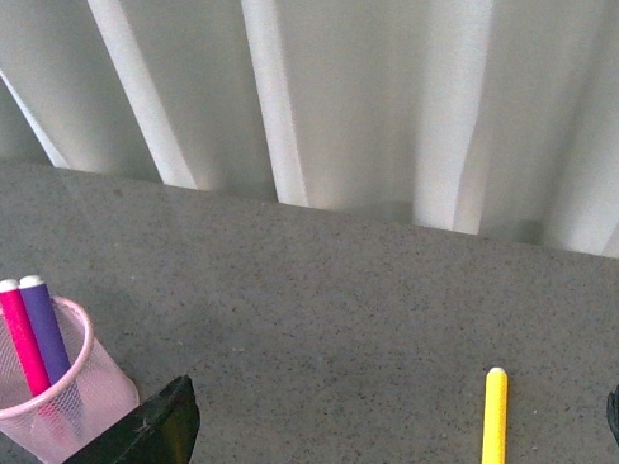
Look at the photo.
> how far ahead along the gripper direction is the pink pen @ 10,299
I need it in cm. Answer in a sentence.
Counting only the direction the gripper points, the pink pen @ 10,299 is ahead of the jaw tips by 19.7 cm.
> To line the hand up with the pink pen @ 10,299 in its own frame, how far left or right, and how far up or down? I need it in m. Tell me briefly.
Move the gripper 0.229 m left and 0.103 m down.
